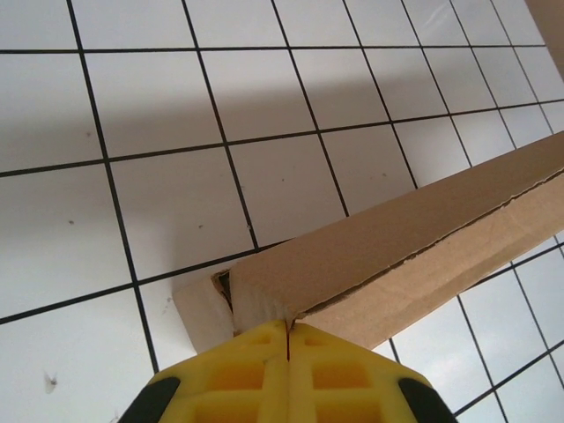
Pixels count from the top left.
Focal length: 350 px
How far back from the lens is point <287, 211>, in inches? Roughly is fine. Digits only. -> 13
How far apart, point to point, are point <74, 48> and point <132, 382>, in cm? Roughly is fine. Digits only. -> 27
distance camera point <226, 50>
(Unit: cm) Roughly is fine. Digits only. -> 34
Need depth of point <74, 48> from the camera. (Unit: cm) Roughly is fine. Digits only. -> 29
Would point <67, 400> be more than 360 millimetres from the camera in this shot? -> no
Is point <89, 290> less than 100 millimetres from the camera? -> no
